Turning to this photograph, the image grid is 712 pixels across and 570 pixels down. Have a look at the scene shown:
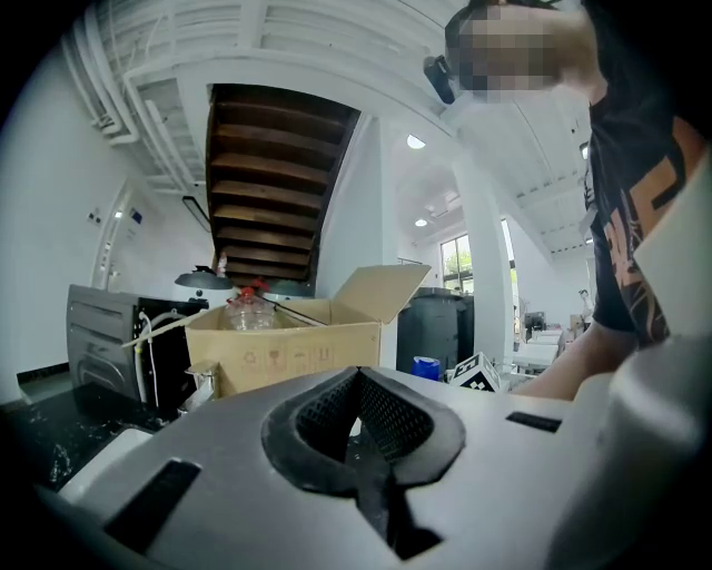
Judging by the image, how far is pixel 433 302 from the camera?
0.975 meters

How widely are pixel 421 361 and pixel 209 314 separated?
27.69 inches

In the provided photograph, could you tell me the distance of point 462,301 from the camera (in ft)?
4.343

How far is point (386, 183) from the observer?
3.008 ft

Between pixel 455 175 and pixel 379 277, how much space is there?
1464 millimetres

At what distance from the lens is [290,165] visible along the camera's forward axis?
137.4 centimetres

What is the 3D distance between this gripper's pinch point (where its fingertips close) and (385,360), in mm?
721

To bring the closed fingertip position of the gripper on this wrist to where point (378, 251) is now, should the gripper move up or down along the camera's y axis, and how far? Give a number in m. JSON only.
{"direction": "up", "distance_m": 0.227}

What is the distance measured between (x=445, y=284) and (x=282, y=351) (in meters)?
6.979

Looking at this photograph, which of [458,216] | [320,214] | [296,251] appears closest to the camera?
[320,214]

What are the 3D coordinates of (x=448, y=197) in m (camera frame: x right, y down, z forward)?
(2.710, -2.562, 4.288)

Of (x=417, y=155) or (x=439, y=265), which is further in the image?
(x=439, y=265)

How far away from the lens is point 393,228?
87.6 cm

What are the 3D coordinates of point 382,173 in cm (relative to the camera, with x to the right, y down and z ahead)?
(15.3, -68.3, 91.6)

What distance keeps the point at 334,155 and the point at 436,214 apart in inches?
195.11

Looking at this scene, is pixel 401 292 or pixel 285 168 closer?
pixel 401 292

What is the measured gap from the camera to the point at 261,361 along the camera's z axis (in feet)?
1.171

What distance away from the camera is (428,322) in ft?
3.081

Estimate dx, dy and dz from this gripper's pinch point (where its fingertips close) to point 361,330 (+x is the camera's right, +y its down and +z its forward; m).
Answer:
(0.002, 0.073, 0.340)

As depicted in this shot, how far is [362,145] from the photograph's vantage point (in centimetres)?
128.7

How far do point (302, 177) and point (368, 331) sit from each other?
5.271ft

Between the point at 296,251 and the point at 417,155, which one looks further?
the point at 417,155

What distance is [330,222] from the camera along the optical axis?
6.726 feet

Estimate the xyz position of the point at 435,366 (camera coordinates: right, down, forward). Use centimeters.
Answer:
(14.5, 15.4, 27.6)

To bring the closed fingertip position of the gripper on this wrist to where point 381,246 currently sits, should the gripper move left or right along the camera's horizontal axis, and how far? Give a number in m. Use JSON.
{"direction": "right", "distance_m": 0.115}

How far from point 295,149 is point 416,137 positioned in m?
1.100

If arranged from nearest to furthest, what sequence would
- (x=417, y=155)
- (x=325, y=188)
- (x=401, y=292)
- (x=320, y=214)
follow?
(x=401, y=292), (x=325, y=188), (x=320, y=214), (x=417, y=155)
